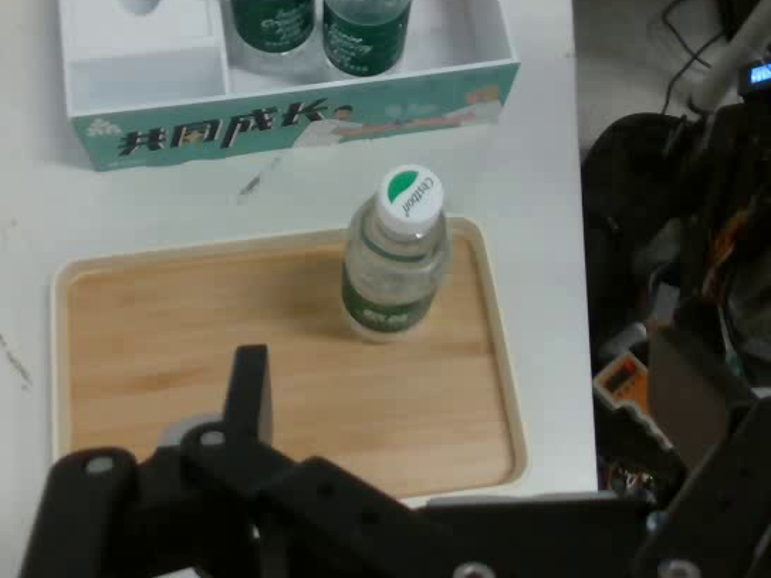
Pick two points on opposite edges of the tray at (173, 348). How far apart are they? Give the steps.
Actual size ≈ 29.5 cm
Opposite edges: (59, 398), (504, 350)
Apparent size = √((504 − 59)² + (398 − 350)²) = 448 px
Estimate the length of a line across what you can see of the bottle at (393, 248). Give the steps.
Actual size ≈ 5.5 cm
Opposite edges: (347, 242), (447, 256)
Apparent size = √((447 − 347)² + (256 − 242)²) = 101 px
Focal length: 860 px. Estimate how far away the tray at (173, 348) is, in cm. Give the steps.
Depth = focal length × actual size / apparent size = 860 × 29.5 / 448 = 56.6 cm
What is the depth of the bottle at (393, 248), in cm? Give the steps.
Depth = focal length × actual size / apparent size = 860 × 5.5 / 101 = 46.8 cm
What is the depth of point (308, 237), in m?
0.593
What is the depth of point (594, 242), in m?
1.040
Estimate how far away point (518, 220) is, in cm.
61.8
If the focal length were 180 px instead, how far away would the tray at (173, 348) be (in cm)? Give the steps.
Depth = focal length × actual size / apparent size = 180 × 29.5 / 448 = 11.9 cm
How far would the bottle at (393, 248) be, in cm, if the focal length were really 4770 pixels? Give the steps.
Depth = focal length × actual size / apparent size = 4770 × 5.5 / 101 = 259.8 cm
